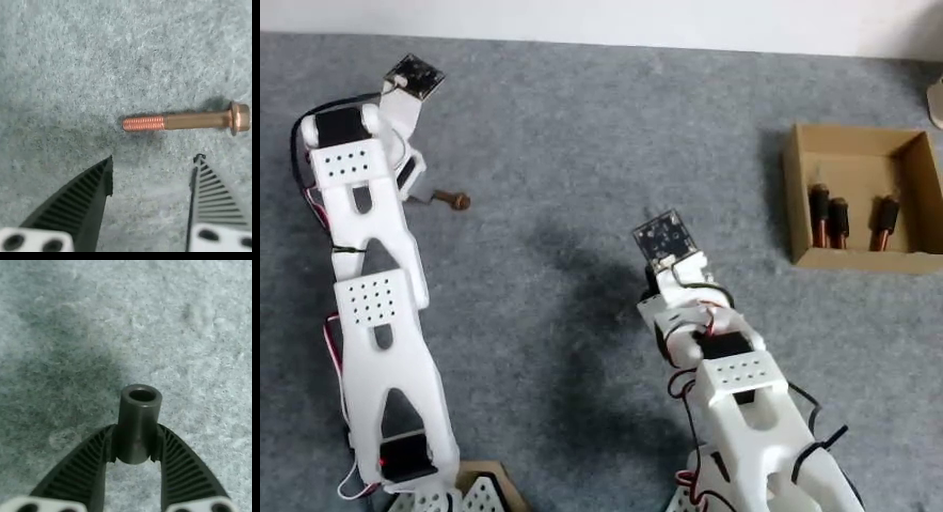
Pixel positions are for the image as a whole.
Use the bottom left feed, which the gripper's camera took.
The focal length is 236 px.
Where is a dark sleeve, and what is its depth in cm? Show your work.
Pixel: (138, 417)
Edges: (131, 464), (142, 384)
Apparent span = sqrt((142 - 131)^2 + (464 - 384)^2) = 81 px
Actual span ≈ 4.0 cm
Depth = focal length * actual span / apparent span = 236 * 4.0 / 81 = 11.7 cm
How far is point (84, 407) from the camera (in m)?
0.148
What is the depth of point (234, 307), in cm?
18.9
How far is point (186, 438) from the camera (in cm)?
15.6
